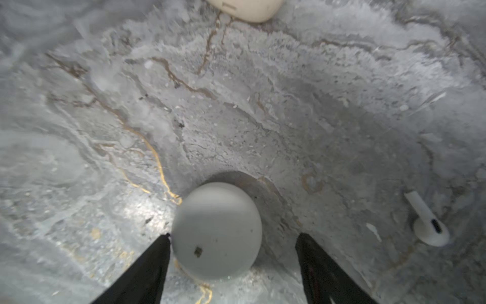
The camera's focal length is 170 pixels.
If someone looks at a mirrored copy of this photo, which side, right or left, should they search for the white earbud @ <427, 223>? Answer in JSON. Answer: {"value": "left"}
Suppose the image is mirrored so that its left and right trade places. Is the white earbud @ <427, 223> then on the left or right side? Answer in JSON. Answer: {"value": "left"}
